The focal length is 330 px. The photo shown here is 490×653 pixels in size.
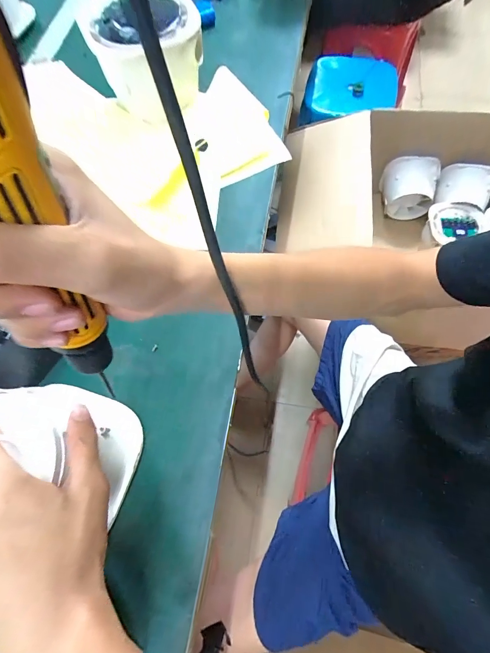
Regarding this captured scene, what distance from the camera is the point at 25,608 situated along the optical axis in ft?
0.574

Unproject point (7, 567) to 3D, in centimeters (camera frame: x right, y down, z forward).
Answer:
(-13.0, 13.3, 18.3)

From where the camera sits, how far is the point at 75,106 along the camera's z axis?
18.87 inches

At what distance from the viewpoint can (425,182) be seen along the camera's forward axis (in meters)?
0.840

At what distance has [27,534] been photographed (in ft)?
0.624

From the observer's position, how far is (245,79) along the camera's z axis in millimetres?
532

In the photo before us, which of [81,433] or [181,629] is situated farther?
[181,629]

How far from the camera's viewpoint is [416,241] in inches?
36.50

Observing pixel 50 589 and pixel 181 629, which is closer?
pixel 50 589

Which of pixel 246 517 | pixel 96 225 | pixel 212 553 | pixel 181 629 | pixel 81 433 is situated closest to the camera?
pixel 96 225

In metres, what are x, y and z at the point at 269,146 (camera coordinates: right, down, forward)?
(0.036, -0.248, 0.456)

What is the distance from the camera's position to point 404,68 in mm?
1363

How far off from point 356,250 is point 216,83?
14.08 inches

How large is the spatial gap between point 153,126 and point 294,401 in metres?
0.814

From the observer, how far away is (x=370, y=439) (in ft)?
1.502

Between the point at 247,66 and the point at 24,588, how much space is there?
2.171 ft

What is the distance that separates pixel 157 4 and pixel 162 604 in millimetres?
637

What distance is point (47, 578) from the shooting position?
18.1 centimetres

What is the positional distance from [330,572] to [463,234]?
31.13 inches

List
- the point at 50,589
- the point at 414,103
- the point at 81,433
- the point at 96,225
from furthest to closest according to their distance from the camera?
the point at 414,103
the point at 81,433
the point at 50,589
the point at 96,225

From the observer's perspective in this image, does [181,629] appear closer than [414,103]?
Yes

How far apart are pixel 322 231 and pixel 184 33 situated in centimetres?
75.8

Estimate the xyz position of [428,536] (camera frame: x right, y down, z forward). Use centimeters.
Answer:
(18.2, 20.8, 31.1)
